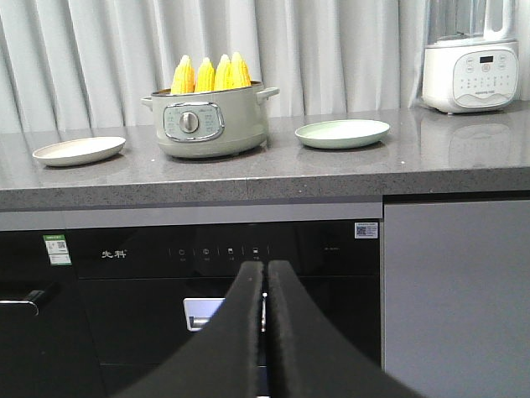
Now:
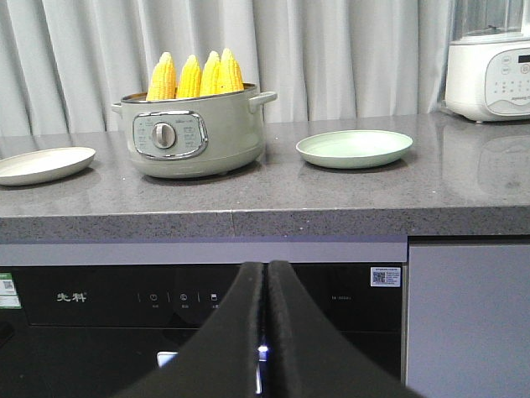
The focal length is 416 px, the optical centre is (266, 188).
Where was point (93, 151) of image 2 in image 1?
[123, 139]
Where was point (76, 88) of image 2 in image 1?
[99, 88]
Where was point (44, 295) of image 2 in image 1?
[91, 253]
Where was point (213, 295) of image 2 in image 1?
[230, 249]
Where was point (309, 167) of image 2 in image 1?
[305, 148]
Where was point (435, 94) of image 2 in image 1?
[414, 91]
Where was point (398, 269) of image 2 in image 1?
[376, 224]
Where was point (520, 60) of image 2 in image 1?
[481, 61]
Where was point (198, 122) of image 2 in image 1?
[216, 111]
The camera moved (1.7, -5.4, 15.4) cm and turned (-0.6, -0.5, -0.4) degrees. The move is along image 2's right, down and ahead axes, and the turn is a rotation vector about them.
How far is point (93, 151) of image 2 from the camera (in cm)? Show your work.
Match in image 1: (123, 139)
Lens distortion: small
With the camera's turn undone = (123, 139) rotated by (0.6, 0.5, 0.4) degrees = (127, 134)
Parallax in x = 127 - 93 = 34 px
Pixels from centre = 127 - 266 = -139 px
Depth = (focal length * move right - pixels from centre * move ahead) / parallax = (416 * 1.7 - (-139) * 15.4) / 34 = (707.2 - (-2140.6)) / 34 = 2847.8 / 34 = 83.8 cm
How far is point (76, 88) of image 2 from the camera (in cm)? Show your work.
Match in image 1: (99, 88)
Lens distortion: small
With the camera's turn undone = (99, 88) rotated by (0.6, 0.5, 0.4) degrees = (103, 83)
Parallax in x = 103 - 76 = 27 px
Pixels from centre = 103 - 266 = -163 px
Depth = (focal length * move right - pixels from centre * move ahead) / parallax = (416 * 1.7 - (-163) * 15.4) / 27 = (707.2 - (-2510.2)) / 27 = 3217.4 / 27 = 119.2 cm
